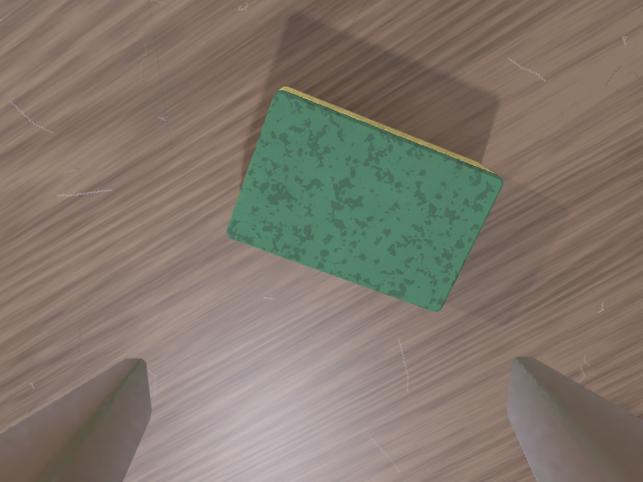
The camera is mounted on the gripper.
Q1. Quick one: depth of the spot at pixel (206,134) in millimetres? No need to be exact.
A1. 235 mm.

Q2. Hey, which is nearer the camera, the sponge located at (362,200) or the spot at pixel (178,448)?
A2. The sponge located at (362,200).

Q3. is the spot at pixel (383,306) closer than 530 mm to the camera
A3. Yep.

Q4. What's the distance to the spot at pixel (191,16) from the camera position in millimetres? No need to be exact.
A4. 221 mm.

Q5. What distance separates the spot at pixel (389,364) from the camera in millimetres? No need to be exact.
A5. 269 mm.

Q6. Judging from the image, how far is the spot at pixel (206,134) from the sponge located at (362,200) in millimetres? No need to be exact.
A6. 74 mm.

